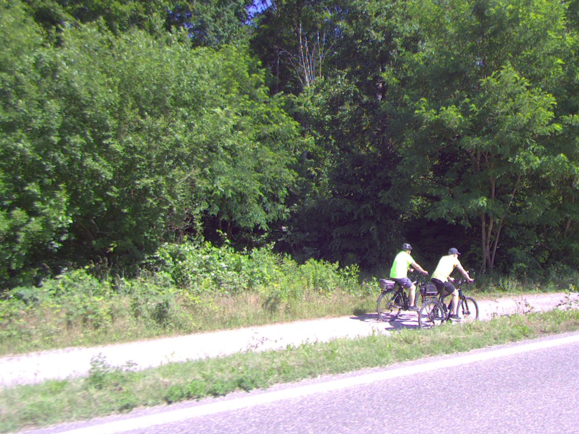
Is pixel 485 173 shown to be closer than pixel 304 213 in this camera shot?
Yes

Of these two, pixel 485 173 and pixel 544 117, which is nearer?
pixel 544 117

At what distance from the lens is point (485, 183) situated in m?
16.3

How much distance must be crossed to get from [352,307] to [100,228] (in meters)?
6.85

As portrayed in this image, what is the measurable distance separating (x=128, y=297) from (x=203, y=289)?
176 cm

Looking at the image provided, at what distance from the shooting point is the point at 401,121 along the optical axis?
1548 cm

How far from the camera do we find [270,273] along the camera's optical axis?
45.2ft

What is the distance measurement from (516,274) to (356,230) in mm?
6362

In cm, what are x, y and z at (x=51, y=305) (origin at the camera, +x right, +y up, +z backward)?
(-459, -164, -916)

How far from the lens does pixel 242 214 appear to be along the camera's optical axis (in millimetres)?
18235

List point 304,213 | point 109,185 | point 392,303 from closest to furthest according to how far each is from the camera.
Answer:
point 392,303 < point 109,185 < point 304,213

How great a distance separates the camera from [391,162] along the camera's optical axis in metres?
18.1

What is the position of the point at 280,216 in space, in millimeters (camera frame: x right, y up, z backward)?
(-409, 8, -21141)

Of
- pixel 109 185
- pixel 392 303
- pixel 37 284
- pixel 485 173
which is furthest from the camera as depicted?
pixel 485 173

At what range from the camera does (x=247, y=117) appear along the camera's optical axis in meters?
17.9

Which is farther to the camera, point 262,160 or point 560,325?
point 262,160

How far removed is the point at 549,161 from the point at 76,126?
1221 cm

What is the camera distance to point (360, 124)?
20.2 metres

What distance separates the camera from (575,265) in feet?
57.6

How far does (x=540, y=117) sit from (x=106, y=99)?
11.3m

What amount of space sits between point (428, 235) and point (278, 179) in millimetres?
6831

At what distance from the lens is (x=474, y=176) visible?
1483 centimetres

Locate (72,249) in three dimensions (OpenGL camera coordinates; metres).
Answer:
(-5.92, -0.87, -12.96)
